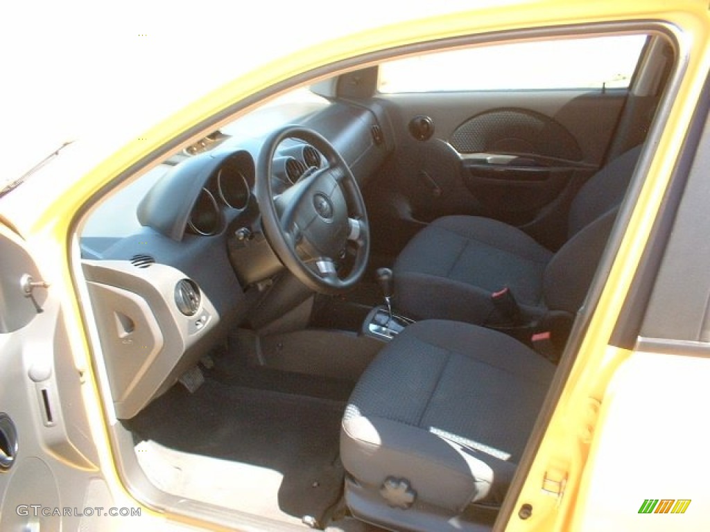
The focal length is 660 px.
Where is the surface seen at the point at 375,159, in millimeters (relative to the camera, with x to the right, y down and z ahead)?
(97, -504, 3109)

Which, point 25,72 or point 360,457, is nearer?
point 360,457

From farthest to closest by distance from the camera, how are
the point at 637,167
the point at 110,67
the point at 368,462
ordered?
the point at 110,67
the point at 368,462
the point at 637,167

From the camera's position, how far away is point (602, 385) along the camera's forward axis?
1.03 meters

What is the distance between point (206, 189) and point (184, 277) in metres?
0.28

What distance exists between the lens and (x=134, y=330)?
61.7 inches

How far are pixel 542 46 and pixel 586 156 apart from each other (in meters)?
0.55

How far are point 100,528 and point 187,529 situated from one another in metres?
0.19

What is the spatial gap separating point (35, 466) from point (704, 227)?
135 centimetres

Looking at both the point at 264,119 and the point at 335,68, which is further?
the point at 264,119

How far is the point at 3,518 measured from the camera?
138 cm

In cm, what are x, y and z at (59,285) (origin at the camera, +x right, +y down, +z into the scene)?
(-59, 4, 132)

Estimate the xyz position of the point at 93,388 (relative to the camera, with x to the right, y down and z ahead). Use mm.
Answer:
(-562, 264, 1411)

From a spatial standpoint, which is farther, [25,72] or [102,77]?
[25,72]

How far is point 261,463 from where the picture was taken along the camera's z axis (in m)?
2.02

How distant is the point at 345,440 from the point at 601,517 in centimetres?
63

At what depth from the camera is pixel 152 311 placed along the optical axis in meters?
1.57

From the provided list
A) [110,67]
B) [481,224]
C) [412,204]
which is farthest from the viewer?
[412,204]

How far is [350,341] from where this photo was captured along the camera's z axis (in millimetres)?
2201

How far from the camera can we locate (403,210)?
3314 mm

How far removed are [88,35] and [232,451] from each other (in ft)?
9.44

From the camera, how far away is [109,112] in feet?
4.25

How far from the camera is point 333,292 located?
6.14ft
